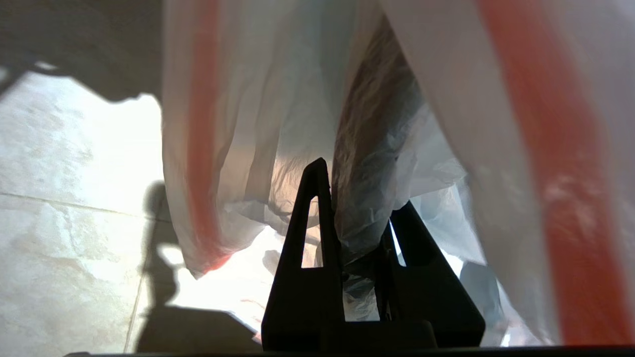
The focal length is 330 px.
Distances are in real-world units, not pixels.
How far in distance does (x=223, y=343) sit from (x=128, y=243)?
0.239 meters

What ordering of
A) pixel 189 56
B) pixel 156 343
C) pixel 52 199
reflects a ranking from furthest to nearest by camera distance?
1. pixel 156 343
2. pixel 52 199
3. pixel 189 56

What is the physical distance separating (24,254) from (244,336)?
31.7 cm

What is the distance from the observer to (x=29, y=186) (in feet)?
1.105

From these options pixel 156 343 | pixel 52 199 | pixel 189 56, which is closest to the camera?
pixel 189 56

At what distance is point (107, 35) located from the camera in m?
0.292

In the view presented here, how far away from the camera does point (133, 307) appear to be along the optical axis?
0.443 metres

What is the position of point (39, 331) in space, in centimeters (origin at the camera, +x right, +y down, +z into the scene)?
(-36.9, 20.3, 42.3)

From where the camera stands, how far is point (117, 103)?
0.320 m

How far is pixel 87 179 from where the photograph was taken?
348 mm

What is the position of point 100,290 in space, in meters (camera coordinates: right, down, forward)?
(-0.283, 0.146, 0.417)

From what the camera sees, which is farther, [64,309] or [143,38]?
[64,309]

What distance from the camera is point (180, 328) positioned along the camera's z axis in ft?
1.585

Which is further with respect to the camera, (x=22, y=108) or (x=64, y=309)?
(x=64, y=309)

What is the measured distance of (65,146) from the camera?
1.075ft

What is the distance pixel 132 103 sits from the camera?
0.323 metres

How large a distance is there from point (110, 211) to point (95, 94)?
0.444ft

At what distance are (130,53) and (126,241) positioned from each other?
0.224 meters

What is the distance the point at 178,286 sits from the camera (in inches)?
17.59

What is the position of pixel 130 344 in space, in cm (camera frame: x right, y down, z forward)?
(-27.8, 24.7, 47.4)

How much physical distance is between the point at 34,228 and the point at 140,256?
0.113 metres

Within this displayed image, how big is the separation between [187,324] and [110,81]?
35.8 cm
